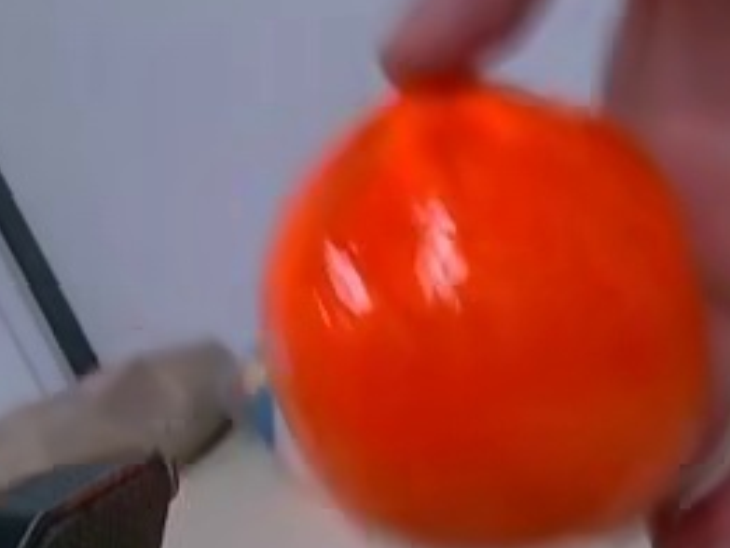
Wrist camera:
[request] depth of the surface at <387, 149>
Round it.
[reply] 0.14 m.
[request] Tell me the distance between the surface at <412, 443> and the surface at <627, 468>. Round it.
[reply] 0.03 m.
[request] Does the surface at <627, 468> or the surface at <149, 493> sit farther from the camera?
[reply] The surface at <627, 468>.
[request] How far off is the smooth bright orange fruit seen at <482, 317> from the surface at <149, 493>? Round it.
[reply] 0.04 m.
